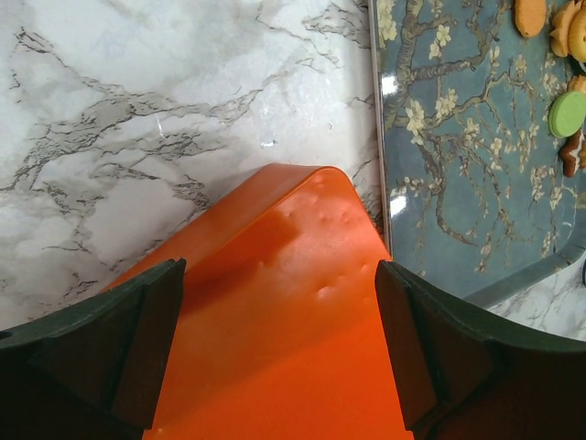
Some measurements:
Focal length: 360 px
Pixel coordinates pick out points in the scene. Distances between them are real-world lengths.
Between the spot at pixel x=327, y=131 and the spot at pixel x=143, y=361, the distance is 185 mm.
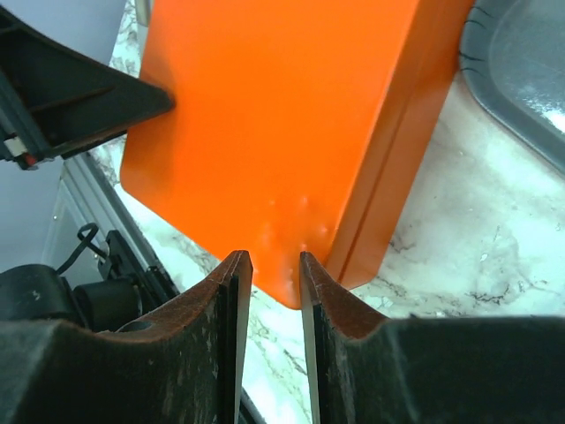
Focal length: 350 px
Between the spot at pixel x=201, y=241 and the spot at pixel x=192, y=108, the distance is 83 mm.
